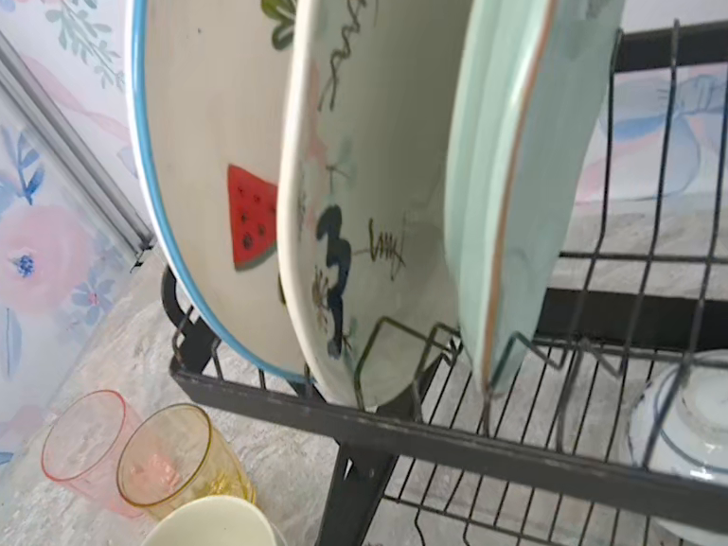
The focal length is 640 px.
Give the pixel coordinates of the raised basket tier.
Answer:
[560, 463]

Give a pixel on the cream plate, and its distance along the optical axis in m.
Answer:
(382,129), 0.205 m

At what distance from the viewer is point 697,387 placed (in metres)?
0.352

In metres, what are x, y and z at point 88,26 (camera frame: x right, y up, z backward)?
(-0.291, 0.236, -0.689)

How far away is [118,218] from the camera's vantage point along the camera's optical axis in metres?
0.875

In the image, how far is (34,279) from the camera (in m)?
0.783

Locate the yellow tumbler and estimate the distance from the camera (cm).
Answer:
(181, 463), 45.7 cm

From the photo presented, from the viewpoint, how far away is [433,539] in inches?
17.02

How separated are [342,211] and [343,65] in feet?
0.129

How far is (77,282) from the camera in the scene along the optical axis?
0.837m

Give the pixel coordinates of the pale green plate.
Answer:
(550, 31)

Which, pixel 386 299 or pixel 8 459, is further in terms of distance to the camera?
pixel 8 459

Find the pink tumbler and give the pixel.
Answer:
(89, 444)

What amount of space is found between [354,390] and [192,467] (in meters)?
0.301

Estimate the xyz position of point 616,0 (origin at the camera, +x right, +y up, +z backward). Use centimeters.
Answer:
(10.4, 10.4, -28.4)

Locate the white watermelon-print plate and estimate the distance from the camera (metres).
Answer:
[226, 110], 0.193 metres

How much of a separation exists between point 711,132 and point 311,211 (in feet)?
1.580

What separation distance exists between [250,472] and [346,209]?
1.289 ft

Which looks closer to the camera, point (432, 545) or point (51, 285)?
point (432, 545)

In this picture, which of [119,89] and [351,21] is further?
[119,89]

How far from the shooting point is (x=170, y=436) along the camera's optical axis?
1.587ft

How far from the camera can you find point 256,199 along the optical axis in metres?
0.211

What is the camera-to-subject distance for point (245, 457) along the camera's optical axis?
54.8 cm
